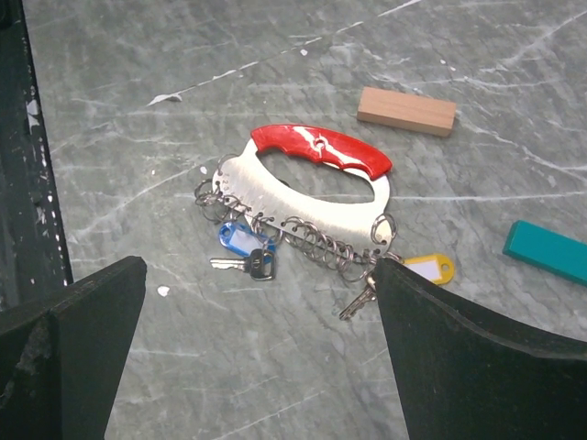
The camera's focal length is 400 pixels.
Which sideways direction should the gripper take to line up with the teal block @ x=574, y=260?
right

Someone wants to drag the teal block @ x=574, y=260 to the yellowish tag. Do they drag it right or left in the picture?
left

